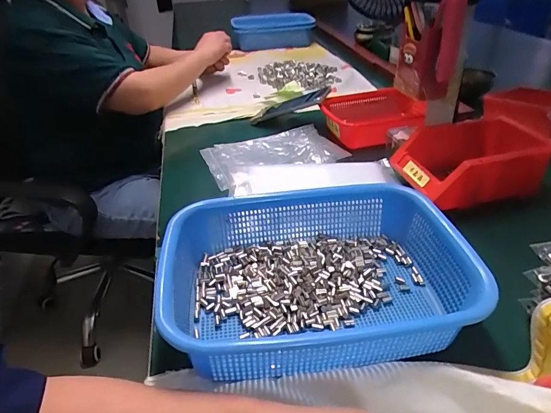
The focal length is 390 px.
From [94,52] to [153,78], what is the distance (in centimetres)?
12.4

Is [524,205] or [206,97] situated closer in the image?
[524,205]

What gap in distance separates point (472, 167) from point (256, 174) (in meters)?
0.29

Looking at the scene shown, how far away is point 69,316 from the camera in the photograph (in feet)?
4.65

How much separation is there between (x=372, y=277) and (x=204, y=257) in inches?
7.52

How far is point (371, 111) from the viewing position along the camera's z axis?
0.81m

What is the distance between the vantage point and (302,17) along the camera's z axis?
53.19 inches

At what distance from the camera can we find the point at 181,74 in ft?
2.87

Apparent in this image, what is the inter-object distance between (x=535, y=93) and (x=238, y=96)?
0.65m

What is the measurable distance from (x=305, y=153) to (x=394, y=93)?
26.1 cm

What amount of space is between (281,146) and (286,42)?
31.31 inches

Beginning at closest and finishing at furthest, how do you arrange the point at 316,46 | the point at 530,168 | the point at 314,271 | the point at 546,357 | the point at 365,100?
1. the point at 546,357
2. the point at 314,271
3. the point at 530,168
4. the point at 365,100
5. the point at 316,46

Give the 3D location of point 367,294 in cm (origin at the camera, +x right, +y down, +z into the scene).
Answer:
(9.6, 9.2, 41.2)

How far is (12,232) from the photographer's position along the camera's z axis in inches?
41.61

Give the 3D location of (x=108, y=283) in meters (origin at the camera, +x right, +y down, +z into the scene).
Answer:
(-0.600, 0.276, 1.409)

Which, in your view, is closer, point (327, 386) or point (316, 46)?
point (327, 386)

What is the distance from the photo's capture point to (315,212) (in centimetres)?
46.6

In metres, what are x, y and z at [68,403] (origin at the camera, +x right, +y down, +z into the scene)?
(-0.144, 0.137, 0.273)

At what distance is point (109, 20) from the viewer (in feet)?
3.07

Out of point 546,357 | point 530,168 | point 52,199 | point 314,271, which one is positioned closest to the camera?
point 546,357

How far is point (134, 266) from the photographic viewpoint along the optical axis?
4.531 ft

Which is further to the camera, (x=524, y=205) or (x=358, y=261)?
(x=524, y=205)

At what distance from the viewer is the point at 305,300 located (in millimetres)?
402
